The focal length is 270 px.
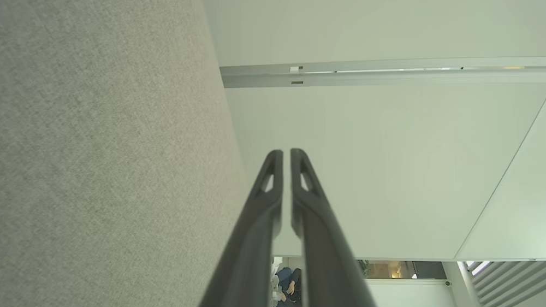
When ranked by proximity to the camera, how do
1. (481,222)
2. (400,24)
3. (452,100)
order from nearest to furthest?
(400,24)
(452,100)
(481,222)

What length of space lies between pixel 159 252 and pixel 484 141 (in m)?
1.005

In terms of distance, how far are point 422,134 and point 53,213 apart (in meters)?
0.941

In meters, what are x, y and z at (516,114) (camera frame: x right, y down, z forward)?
(0.743, -0.118, 0.778)

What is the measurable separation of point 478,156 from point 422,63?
1.439 ft

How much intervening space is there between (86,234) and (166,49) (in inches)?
7.20

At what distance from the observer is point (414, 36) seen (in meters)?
0.660

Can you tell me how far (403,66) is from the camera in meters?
0.714

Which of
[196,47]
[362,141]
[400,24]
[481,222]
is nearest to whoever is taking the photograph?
[196,47]

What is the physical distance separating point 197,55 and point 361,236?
1.171 m

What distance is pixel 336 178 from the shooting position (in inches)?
40.44

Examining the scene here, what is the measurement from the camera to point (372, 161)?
95.5 cm

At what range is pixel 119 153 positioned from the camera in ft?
0.671

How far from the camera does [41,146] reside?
0.146 metres

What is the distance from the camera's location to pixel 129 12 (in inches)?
8.24

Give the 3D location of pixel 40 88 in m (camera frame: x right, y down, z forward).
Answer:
(-0.129, -0.036, 0.143)

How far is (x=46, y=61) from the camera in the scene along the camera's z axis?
0.145m

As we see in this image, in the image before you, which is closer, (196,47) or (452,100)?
(196,47)

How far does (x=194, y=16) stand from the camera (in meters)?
0.339

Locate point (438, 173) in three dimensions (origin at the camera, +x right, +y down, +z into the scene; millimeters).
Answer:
(602, 72, 962)

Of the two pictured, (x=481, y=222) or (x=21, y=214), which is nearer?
(x=21, y=214)

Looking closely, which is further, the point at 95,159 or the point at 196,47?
the point at 196,47

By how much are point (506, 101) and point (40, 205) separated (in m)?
1.037
